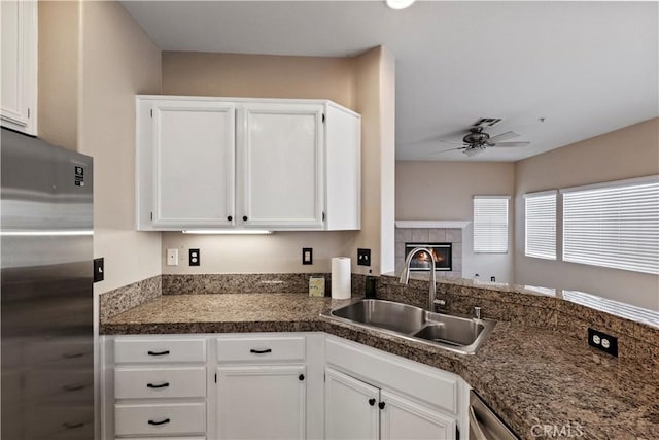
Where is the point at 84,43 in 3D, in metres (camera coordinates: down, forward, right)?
(-0.85, 1.57, -1.18)

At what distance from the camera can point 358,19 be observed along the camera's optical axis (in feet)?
6.47

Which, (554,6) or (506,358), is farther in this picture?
(554,6)

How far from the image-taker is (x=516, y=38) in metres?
2.18

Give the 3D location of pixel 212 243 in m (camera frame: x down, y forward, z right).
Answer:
(0.17, 2.37, -0.85)

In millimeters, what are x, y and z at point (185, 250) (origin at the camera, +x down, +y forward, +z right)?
(222, 2350, -1034)

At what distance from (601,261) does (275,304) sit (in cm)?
486

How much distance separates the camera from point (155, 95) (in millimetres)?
2176

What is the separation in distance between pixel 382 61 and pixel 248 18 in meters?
0.92

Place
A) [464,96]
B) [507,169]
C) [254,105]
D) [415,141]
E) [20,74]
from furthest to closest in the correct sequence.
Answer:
[507,169] → [415,141] → [464,96] → [254,105] → [20,74]

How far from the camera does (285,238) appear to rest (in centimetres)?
242

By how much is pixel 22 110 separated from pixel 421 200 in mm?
5908

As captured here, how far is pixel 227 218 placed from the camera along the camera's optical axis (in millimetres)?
2033

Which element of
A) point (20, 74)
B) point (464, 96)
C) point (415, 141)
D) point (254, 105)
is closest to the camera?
point (20, 74)

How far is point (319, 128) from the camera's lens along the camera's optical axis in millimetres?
2100

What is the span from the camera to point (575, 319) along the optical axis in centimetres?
141

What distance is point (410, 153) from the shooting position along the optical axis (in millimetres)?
5730

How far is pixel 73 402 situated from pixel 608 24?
348 centimetres

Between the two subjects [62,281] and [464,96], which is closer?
[62,281]

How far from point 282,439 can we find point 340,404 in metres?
0.37

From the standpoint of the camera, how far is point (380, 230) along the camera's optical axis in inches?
88.7

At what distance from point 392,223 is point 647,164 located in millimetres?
3832
